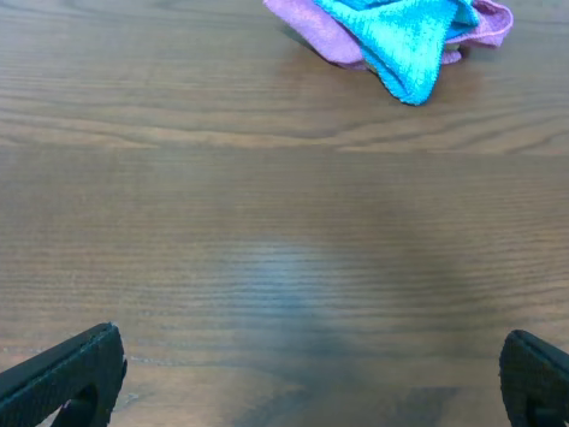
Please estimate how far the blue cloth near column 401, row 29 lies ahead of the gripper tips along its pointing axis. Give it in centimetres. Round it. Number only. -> 29
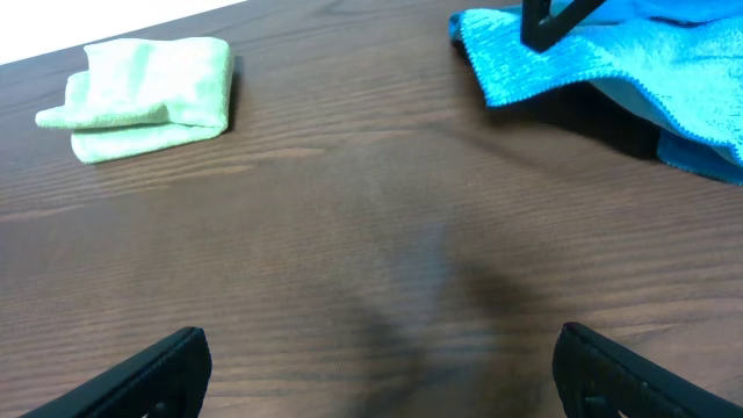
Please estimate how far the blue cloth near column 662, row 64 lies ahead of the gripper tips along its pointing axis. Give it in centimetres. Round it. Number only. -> 21
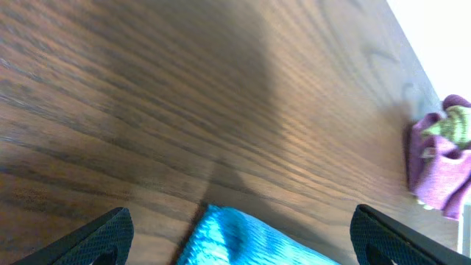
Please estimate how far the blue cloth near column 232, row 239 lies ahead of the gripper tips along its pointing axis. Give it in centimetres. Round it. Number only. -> 2
